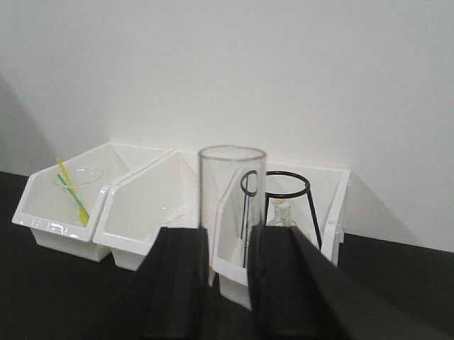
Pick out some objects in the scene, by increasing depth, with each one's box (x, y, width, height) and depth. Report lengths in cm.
1. clear glass bottle: [267, 199, 44, 41], 47.7 cm
2. white plastic bin: [212, 162, 138, 147], 55.6 cm
3. white plastic bin: [13, 142, 158, 119], 58.7 cm
4. yellow plastic stick: [57, 158, 32, 68], 60.5 cm
5. white plastic bin: [94, 152, 104, 118], 61.4 cm

